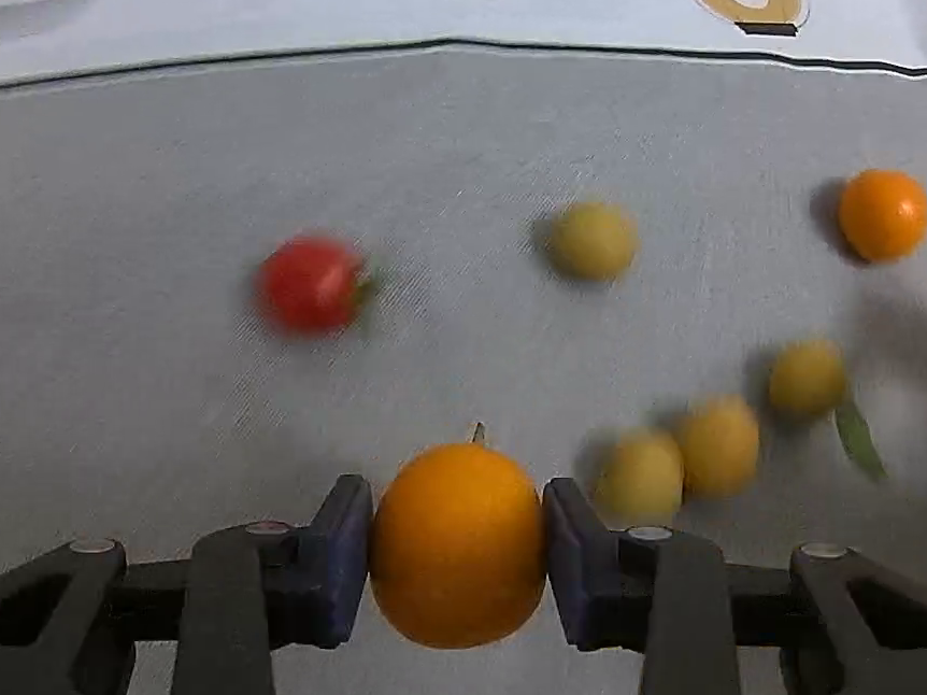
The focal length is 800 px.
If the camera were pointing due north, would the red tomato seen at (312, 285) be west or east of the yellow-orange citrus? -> west
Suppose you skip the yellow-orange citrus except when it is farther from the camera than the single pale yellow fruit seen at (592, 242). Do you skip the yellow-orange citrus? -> yes
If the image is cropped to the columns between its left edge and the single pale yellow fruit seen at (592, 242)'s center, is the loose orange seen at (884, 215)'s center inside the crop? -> no
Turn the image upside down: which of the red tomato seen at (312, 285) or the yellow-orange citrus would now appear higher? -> the yellow-orange citrus
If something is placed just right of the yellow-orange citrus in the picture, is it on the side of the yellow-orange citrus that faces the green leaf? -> yes
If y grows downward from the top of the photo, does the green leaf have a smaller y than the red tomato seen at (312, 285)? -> no
